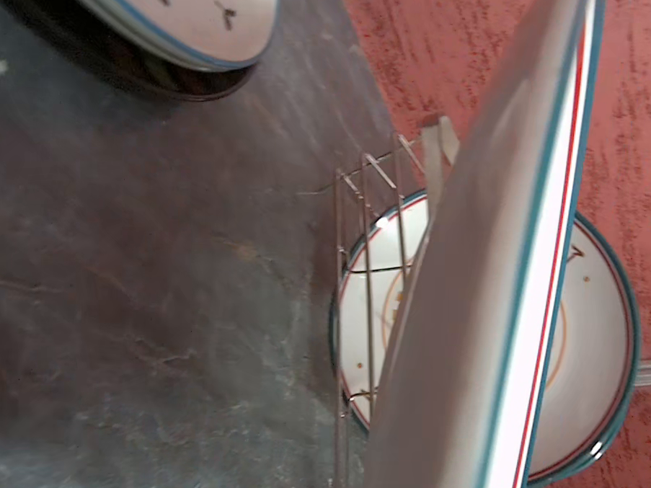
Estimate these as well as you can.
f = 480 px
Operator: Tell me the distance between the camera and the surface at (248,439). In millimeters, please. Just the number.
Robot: 271
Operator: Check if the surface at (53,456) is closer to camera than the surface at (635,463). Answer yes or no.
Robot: yes
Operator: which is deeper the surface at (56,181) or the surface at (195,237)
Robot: surface at (195,237)
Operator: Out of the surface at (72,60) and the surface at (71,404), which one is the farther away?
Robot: surface at (72,60)
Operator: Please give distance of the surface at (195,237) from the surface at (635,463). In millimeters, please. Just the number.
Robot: 881
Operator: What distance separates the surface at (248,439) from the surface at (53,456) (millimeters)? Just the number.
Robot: 110
